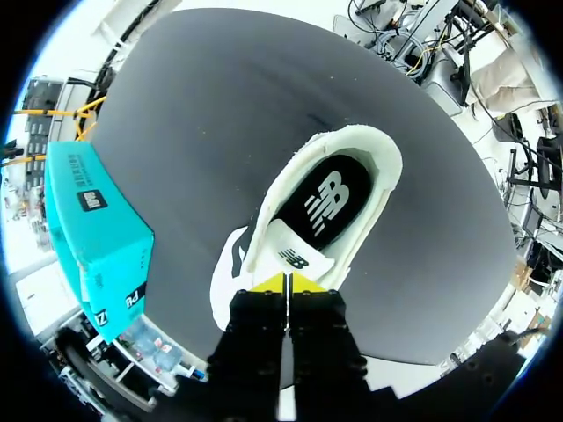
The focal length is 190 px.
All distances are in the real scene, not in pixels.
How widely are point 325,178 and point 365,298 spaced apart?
0.188 m

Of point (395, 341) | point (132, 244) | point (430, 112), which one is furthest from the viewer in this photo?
point (395, 341)

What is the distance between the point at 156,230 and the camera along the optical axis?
0.832ft

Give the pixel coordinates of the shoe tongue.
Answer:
(296, 255)

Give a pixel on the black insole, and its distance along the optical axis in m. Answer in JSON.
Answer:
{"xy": [330, 197], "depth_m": 0.161}

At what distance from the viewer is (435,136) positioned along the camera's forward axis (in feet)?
0.578

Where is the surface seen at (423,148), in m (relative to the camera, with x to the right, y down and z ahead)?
(0.179, -0.076, 0.182)

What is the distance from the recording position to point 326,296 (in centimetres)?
7.9

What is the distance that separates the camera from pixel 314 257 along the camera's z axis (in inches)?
5.17

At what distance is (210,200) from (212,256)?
80 mm

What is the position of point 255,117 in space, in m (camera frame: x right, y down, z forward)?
(-0.036, -0.108, 0.204)

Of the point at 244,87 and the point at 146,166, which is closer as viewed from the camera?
the point at 244,87

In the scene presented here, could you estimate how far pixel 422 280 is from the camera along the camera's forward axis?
0.210 m

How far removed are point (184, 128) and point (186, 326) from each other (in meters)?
0.376

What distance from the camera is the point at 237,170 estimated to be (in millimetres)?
218

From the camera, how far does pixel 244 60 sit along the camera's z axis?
19.2cm

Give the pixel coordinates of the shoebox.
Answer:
(97,245)

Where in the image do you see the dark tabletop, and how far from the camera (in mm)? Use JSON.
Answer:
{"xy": [193, 114], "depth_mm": 213}

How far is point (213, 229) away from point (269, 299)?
18.2 centimetres

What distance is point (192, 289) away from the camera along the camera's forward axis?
10.33 inches
